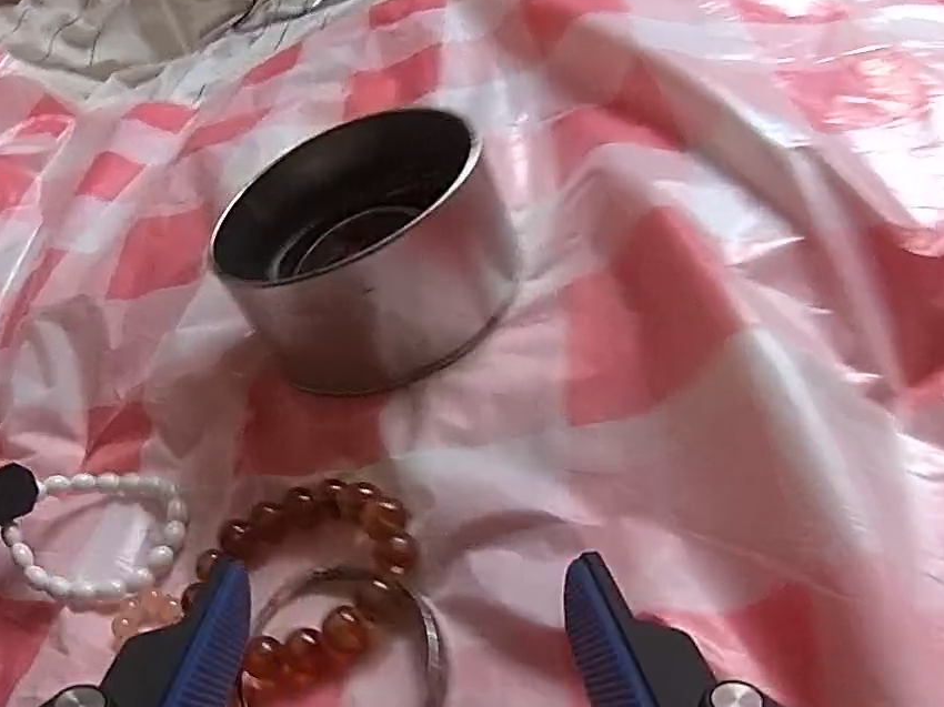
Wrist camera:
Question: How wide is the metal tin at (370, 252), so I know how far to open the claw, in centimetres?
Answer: 8.4 cm

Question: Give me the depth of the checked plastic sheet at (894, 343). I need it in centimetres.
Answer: 14.1 cm

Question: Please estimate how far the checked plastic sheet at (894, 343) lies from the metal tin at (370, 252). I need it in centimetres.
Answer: 14.1 cm

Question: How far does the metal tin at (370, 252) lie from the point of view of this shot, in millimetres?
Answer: 180 mm

